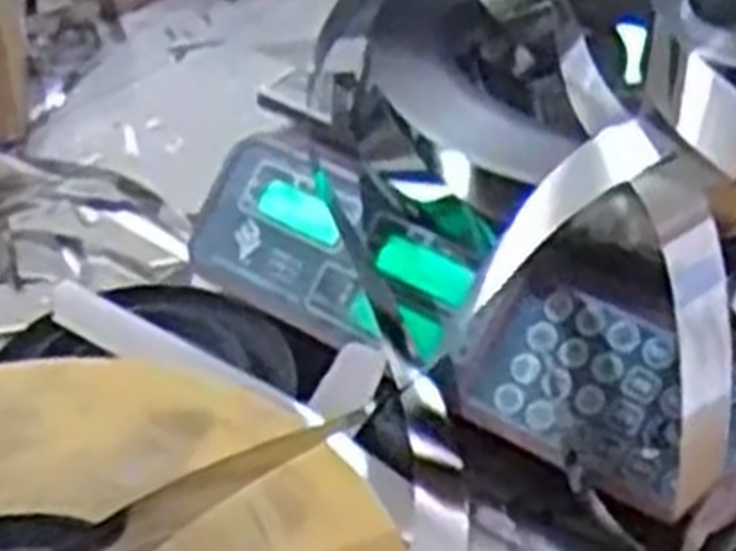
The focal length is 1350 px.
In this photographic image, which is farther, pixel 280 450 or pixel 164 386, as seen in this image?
pixel 164 386

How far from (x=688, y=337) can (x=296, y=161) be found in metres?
0.274

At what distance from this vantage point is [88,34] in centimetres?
237.9

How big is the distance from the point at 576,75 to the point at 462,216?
0.114m

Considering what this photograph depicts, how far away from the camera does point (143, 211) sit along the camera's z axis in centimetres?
196.8

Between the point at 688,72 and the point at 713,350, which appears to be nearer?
the point at 713,350

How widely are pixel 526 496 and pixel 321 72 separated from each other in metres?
0.249

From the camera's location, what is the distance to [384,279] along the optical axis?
71.2 cm

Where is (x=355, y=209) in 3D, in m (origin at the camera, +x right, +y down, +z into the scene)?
(-0.007, -0.035, 0.726)

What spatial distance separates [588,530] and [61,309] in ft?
1.031

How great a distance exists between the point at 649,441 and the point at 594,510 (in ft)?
0.144

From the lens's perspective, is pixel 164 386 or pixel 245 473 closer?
pixel 245 473

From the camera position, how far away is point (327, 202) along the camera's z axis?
0.730 m

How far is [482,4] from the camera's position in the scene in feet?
2.255

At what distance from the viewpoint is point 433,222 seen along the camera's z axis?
0.695m

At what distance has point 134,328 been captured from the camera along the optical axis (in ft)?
2.475

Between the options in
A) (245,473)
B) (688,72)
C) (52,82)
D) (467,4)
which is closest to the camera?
(245,473)

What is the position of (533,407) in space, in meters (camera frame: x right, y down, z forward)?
(0.079, 0.063, 0.651)

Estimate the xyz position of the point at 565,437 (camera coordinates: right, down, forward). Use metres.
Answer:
(0.093, 0.076, 0.644)

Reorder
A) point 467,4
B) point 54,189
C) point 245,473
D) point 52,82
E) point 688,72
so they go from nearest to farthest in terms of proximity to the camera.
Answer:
point 245,473
point 688,72
point 467,4
point 54,189
point 52,82

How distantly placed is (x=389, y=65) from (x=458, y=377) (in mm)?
163

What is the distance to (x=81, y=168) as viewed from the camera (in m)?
2.036

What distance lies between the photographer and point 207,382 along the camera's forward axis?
66.3 centimetres
